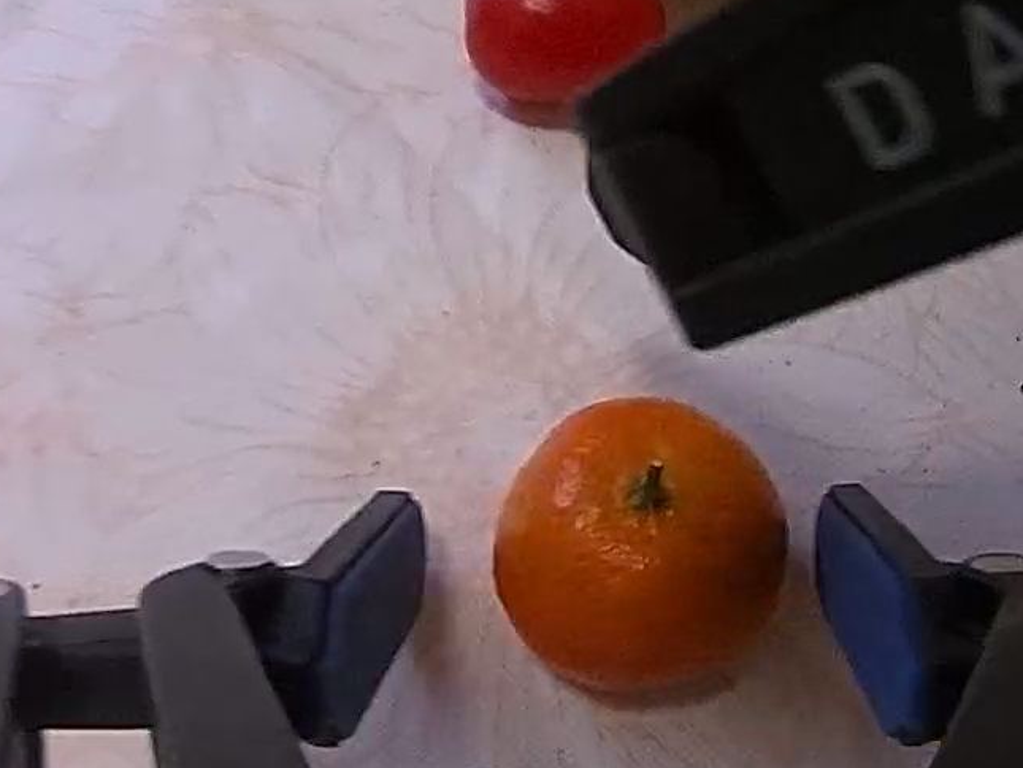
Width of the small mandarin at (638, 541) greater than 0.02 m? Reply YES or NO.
YES
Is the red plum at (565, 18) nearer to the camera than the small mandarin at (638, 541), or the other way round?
the small mandarin
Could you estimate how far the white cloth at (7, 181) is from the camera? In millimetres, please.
approximately 203 mm
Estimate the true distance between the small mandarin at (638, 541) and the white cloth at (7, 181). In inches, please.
approximately 5.6 in
